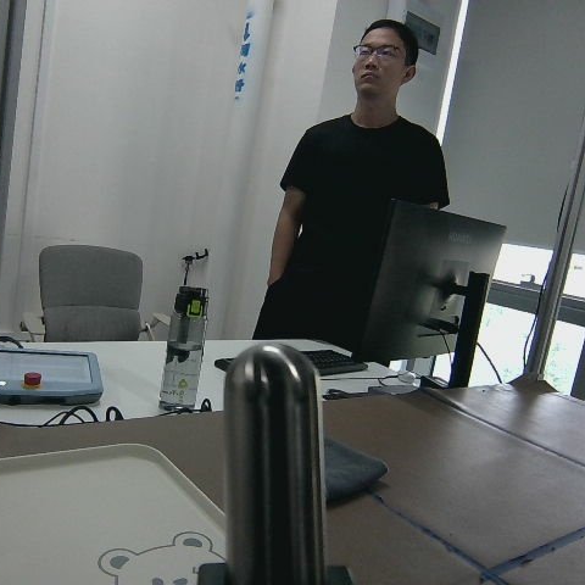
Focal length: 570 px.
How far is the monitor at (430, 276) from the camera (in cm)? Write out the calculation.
Actual size ≈ 31.4 cm
Opposite edges: (411, 357), (447, 212)
Size in pixels = sqrt((447 - 411)^2 + (357 - 212)^2) = 149 px
Distance from the camera = focal length * actual size / size in pixels = 570 * 31.4 / 149 = 120.1 cm
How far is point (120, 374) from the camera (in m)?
1.219
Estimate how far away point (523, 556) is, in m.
0.554
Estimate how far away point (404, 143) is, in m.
1.736
